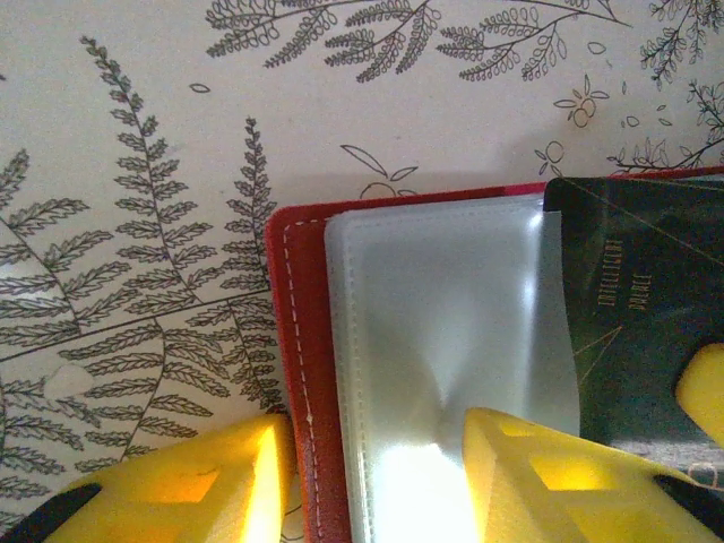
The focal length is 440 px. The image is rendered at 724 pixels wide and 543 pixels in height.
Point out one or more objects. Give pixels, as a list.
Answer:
- pale clear sleeve (441,307)

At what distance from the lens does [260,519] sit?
0.248ft

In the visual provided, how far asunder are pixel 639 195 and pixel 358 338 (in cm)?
6.6

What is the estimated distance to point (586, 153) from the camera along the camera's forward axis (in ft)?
0.389

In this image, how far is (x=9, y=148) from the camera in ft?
0.229

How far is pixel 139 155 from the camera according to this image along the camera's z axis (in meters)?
0.077

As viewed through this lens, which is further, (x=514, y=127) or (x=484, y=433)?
(x=514, y=127)

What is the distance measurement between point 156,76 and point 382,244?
50 millimetres

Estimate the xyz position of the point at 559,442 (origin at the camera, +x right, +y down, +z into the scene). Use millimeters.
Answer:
(33, 29, 74)

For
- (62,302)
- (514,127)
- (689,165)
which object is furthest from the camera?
(689,165)

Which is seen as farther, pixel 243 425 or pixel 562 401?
pixel 562 401

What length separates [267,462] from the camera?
8.0 centimetres

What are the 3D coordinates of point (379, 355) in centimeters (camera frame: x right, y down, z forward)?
(0.3, 1.7, 8.8)

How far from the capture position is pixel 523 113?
0.356ft

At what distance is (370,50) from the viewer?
0.092 m

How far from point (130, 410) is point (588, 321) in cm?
9.7

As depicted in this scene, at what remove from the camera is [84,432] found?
0.078 m
